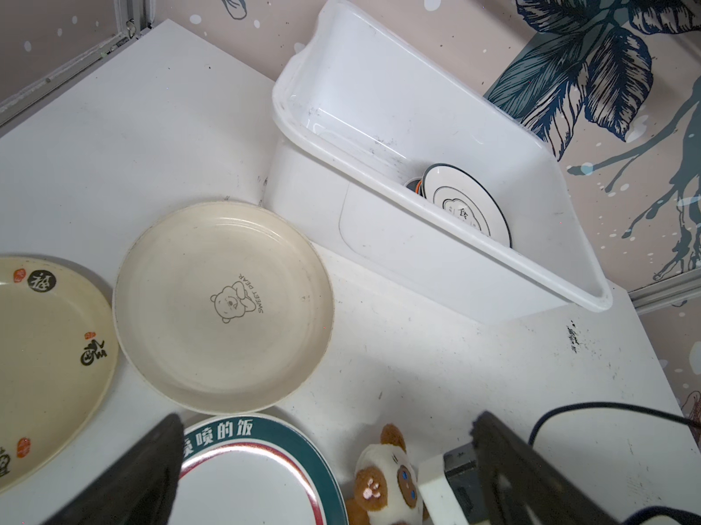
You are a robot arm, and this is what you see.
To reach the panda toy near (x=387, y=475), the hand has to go right.
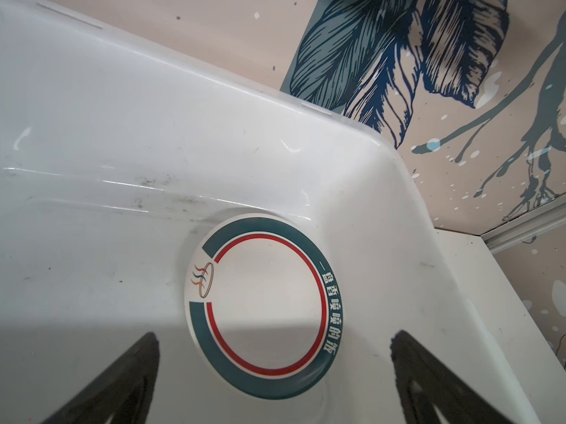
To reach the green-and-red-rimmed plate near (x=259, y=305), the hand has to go left.
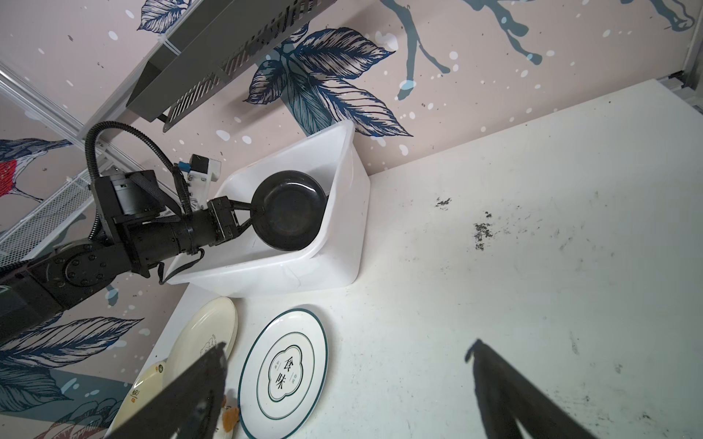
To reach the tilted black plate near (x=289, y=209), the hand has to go left.
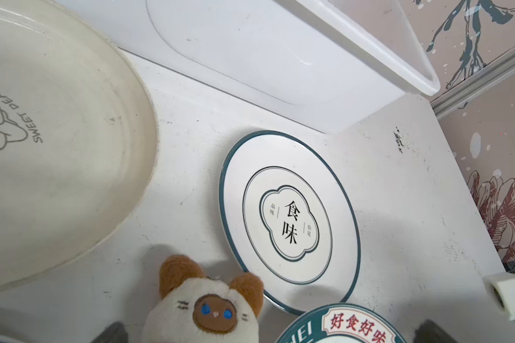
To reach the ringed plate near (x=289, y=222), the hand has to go right.
